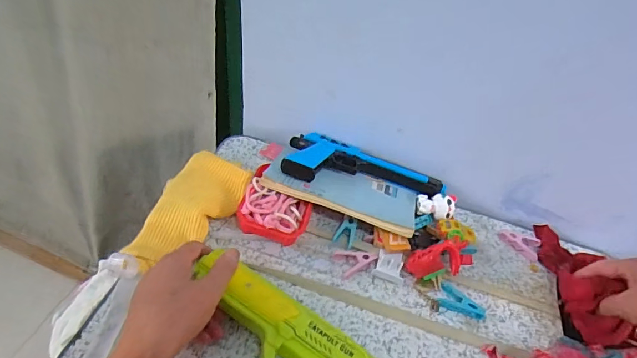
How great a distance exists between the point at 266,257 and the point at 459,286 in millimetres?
239

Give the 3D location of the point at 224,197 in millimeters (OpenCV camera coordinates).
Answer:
(-118, 23, 509)

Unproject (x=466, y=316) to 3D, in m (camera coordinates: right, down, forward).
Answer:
(0.169, 0.157, 0.472)

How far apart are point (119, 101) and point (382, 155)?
41.2 cm

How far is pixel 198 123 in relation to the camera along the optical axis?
0.665 metres

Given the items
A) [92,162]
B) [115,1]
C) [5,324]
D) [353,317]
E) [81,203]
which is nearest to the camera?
[353,317]

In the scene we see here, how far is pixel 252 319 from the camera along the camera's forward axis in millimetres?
385

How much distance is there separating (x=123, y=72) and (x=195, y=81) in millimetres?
104

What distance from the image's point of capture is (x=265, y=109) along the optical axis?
0.600m

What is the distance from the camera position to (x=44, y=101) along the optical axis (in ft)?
2.228

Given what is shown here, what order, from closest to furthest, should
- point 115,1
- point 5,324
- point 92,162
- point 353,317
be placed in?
point 353,317 < point 115,1 < point 92,162 < point 5,324

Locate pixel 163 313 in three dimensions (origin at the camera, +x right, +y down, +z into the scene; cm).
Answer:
(-12.3, 10.7, 32.1)

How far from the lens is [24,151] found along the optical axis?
821 millimetres

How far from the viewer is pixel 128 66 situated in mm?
597

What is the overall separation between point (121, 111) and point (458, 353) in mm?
581

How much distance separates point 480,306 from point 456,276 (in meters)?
0.048

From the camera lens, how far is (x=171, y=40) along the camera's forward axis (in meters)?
0.570

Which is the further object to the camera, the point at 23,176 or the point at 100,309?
the point at 23,176

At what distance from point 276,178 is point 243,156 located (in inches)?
3.98

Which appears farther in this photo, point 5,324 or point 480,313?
point 5,324

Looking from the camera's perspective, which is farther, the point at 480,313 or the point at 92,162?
the point at 92,162

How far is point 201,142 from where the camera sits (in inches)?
27.00

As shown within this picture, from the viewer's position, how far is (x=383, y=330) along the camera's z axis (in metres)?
0.445
